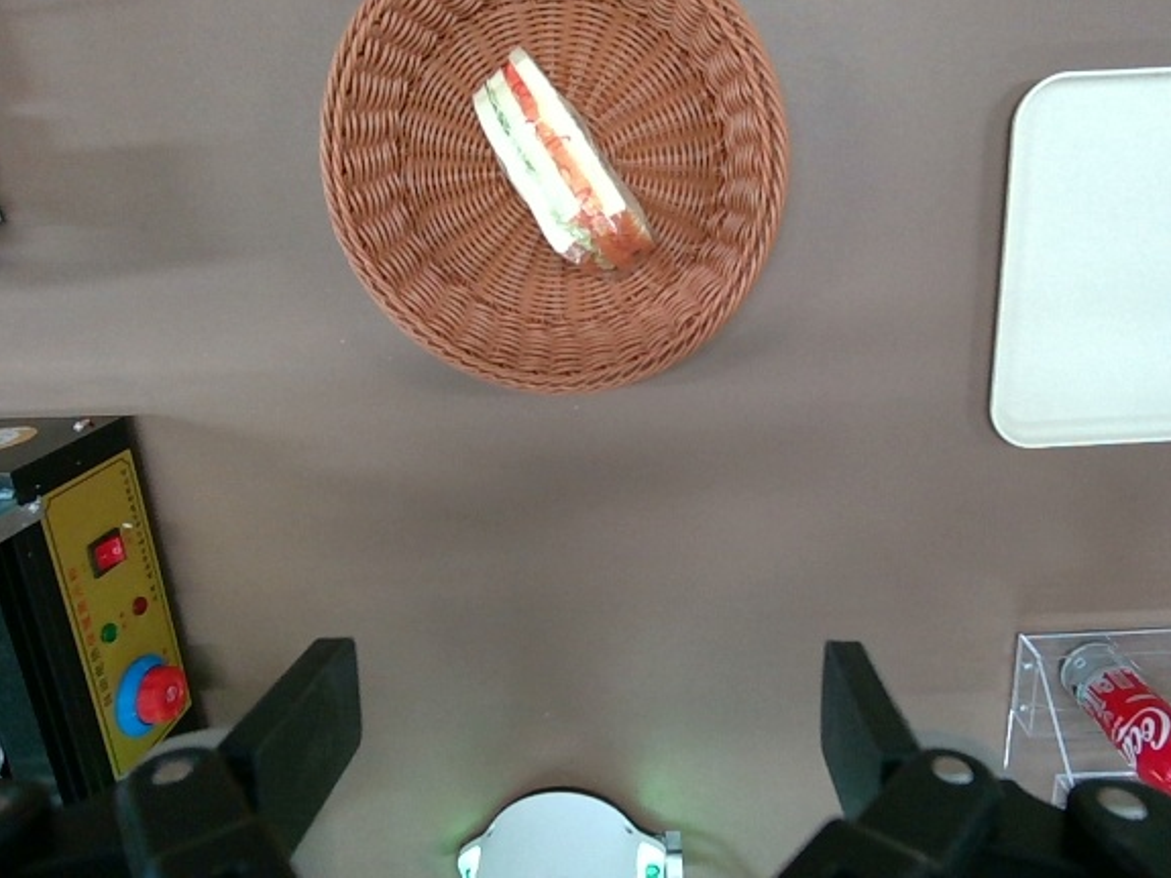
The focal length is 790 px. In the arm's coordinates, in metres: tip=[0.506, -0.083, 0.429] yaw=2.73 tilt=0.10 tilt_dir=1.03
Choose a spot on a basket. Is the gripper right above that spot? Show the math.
Basket: at (406, 286)
Going straight down, the gripper lands at: (641, 321)
Error right in the image ≈ -0.158 m
Error up in the image ≈ 0.029 m
Image right, in the arm's axes = (cos(yaw), sin(yaw)) = (cos(2.73), sin(2.73)) = (-0.916, 0.400)
Image up, in the arm's axes = (-sin(yaw), cos(yaw)) = (-0.400, -0.916)
Move = error right · image right + error up · image up = -0.158 · (-0.916, 0.400) + 0.029 · (-0.400, -0.916) = (0.133, -0.090) m
Goal = tip + move = (0.506, -0.083) + (0.133, -0.090) = (0.639, -0.173) m
Distance to move = √(0.133² + (-0.090)²) = 0.161 m
Lined up (within 0.02 m)? 0.161 ≥ 0.02, so no
